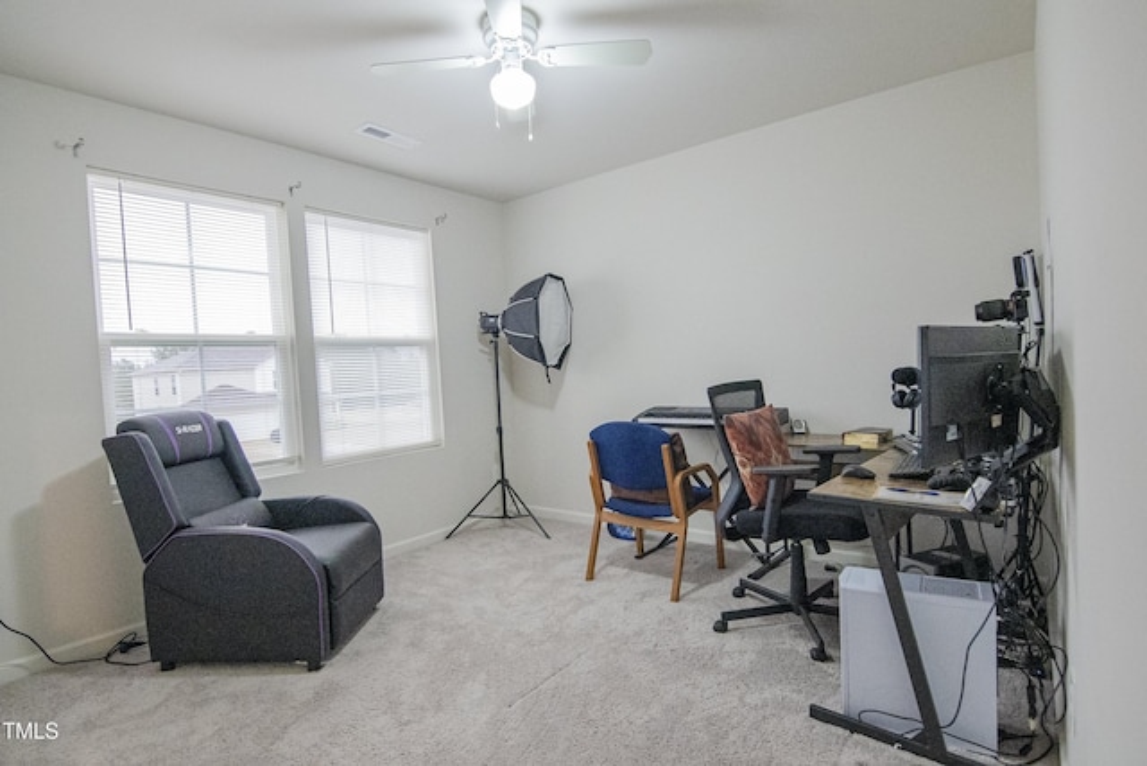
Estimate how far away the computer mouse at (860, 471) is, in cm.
201.6
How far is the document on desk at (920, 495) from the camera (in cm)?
169.3
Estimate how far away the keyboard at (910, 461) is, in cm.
200.6
